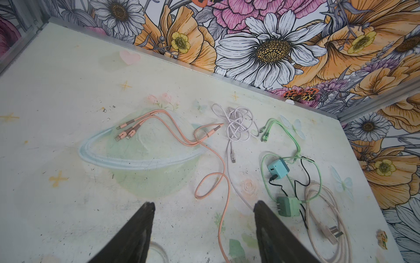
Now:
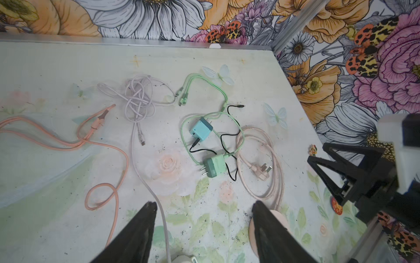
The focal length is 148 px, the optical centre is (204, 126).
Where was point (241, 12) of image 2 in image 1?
[324, 83]
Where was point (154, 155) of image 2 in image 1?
[240, 174]
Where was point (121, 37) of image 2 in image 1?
[225, 75]
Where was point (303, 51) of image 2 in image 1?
[374, 130]
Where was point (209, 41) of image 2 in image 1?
[285, 96]
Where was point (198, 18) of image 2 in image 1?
[287, 78]
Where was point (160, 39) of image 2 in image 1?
[250, 85]
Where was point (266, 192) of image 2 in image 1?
[332, 258]
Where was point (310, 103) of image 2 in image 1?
[377, 184]
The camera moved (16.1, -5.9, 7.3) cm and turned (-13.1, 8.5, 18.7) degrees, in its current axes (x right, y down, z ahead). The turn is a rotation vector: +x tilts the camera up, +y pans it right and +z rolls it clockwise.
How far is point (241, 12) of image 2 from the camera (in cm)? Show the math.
In image 1: (324, 83)
Lens distortion: small, but non-square pixels can throw off triangulation
Depth by eye ≈ 49.4 cm
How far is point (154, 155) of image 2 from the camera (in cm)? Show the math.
In image 1: (240, 174)
Lens distortion: small
Without the rotation = (240, 174) rotated by (13.1, -8.5, -18.7) degrees = (224, 129)
Parallax in x = 224 - 154 = 70 px
Pixels from centre = 224 - 204 = 20 px
Depth = (focal length · move right - pixels from centre · move ahead) / parallax = (148 · 16.1 - 20 · 7.3) / 70 = (2382.8 - 146) / 70 = 2236.8 / 70 = 32.0 cm
